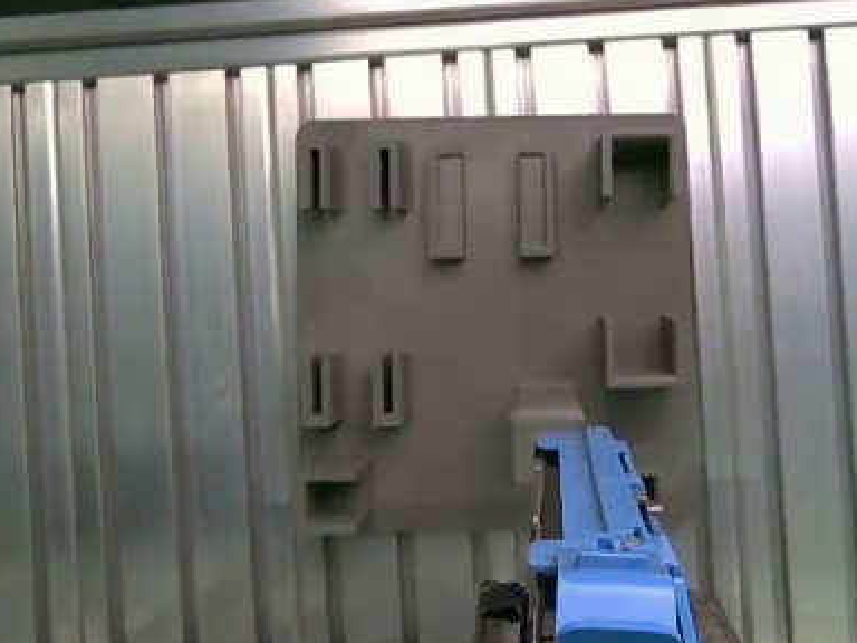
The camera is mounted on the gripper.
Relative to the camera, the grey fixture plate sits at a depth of 0.46 m.
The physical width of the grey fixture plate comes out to 0.21 m.
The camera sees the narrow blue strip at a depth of 0.12 m.
